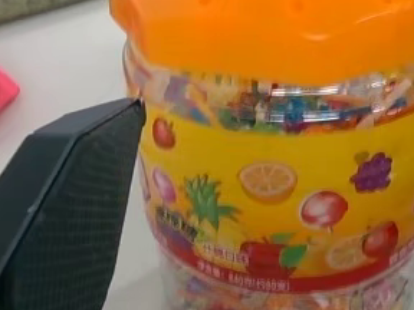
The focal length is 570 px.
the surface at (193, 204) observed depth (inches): 7.1
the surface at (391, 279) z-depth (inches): 8.0
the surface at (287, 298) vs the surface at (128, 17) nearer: surface at (128, 17)
